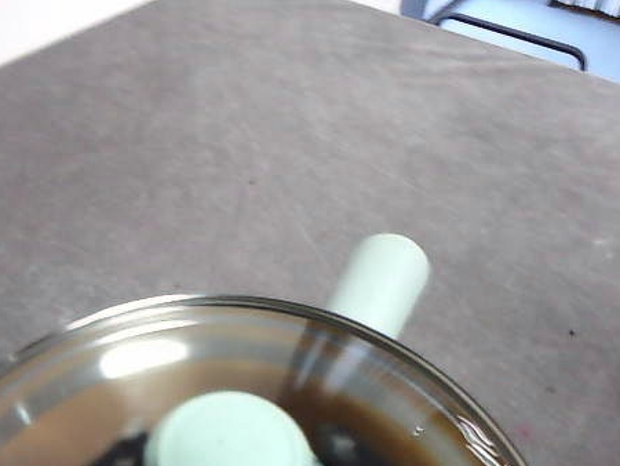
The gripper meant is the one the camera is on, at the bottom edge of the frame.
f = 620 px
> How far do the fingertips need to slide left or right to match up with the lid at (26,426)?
Just about 0.06 m left.
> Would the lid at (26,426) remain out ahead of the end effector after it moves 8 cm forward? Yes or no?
No.
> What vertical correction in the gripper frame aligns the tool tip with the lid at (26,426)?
The gripper should go 0.02 m down.
